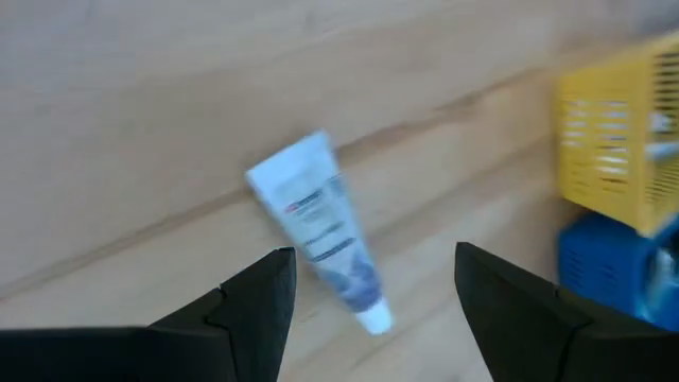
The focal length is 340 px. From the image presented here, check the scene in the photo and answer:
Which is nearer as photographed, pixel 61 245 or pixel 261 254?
pixel 61 245

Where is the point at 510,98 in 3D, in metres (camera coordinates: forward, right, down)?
(0.225, 0.111, -0.063)

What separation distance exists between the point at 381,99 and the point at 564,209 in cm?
20.9

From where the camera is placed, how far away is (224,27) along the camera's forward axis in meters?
0.13

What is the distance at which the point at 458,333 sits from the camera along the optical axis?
241 millimetres

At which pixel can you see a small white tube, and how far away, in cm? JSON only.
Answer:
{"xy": [316, 225], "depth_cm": 14.8}

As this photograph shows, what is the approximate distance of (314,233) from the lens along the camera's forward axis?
14.8 centimetres

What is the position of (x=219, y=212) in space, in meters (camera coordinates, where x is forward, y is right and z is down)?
(0.142, -0.051, 0.008)

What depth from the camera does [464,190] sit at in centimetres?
21.7

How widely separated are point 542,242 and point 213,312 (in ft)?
0.93

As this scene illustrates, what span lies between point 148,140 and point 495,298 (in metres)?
0.12

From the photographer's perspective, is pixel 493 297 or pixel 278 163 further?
pixel 278 163

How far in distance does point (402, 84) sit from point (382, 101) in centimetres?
1.6

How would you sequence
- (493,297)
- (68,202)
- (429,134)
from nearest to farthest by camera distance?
(493,297), (68,202), (429,134)

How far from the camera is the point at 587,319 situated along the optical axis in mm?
60

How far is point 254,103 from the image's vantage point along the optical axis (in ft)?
0.47

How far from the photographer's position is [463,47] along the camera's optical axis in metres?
0.20

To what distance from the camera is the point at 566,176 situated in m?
0.27
